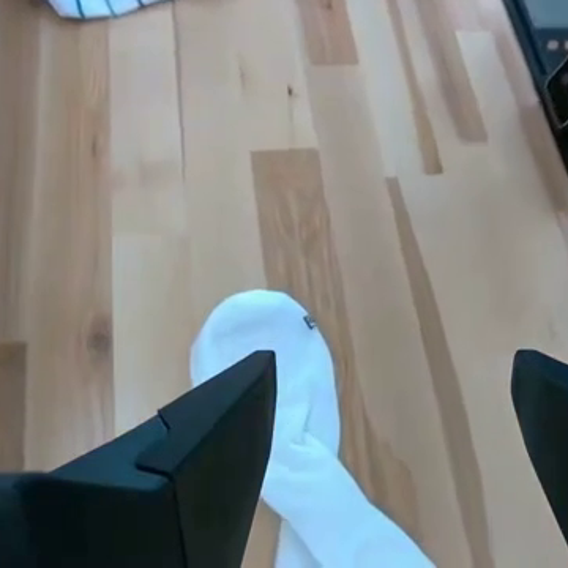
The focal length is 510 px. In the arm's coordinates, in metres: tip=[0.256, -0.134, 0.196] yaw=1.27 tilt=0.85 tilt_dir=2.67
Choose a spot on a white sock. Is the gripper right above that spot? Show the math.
White sock: at (336, 534)
Going straight down, the gripper lands at: (304, 482)
Error right in the picture: about 0.018 m
Error up in the picture: about -0.024 m
Picture right, in the arm's axes = (cos(yaw), sin(yaw)) = (cos(1.27), sin(1.27)) = (0.296, 0.955)
Picture up, in the arm's axes = (-sin(yaw), cos(yaw)) = (-0.955, 0.296)
Move = error right * picture right + error up * picture up = 0.018 * (0.296, 0.955) + (-0.024) * (-0.955, 0.296) = (0.028, 0.010) m
Target = tip + move = (0.256, -0.134) + (0.028, 0.010) = (0.284, -0.124) m
Distance to move = sqrt(0.028^2 + 0.010^2) = 0.030 m
Lined up (within 0.02 m)? 0.030 >= 0.02, so no
